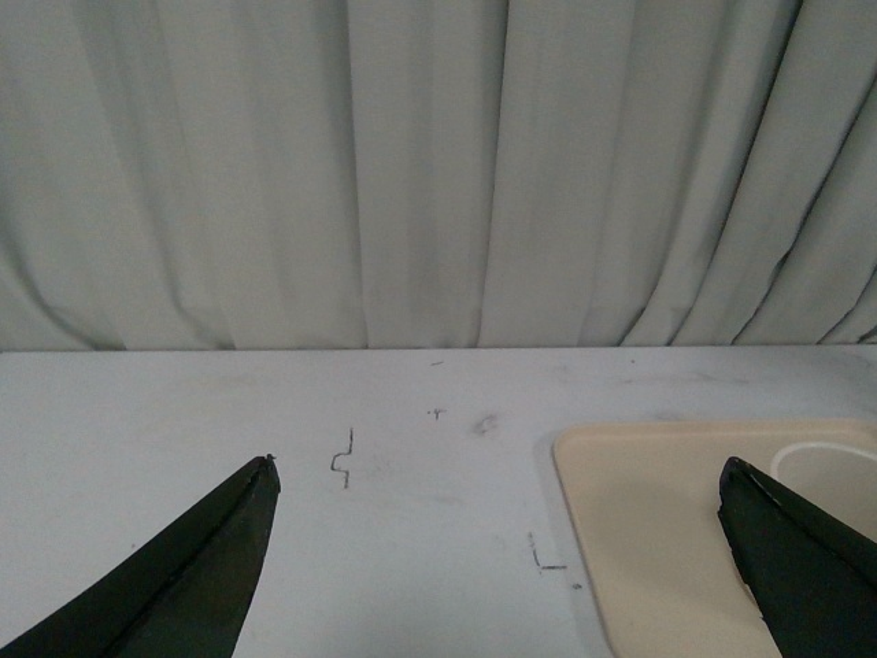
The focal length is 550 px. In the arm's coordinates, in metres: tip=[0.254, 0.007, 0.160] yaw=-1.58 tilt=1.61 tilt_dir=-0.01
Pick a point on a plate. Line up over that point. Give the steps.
Plate: pixel (644, 521)
Going straight down, the gripper lands: below the picture
Offset right in the picture ~ 0.148 m
Offset up in the picture ~ 0.209 m
Picture right, in the arm's axes = (cos(yaw), sin(yaw)) = (cos(-1.58), sin(-1.58)) = (-0.009, -1.000)
Picture up, in the arm's axes = (-sin(yaw), cos(yaw)) = (1.000, -0.009)
Move = offset right * picture right + offset up * picture up = 0.148 * (-0.009, -1.000) + 0.209 * (1.000, -0.009) = (0.208, -0.150) m
Target = tip + move = (0.254, 0.007) + (0.208, -0.150) = (0.462, -0.143) m
Length of the move = sqrt(0.208**2 + (-0.150)**2) = 0.256 m
Lined up already (within 0.02 m)? 0.256 >= 0.02, so no
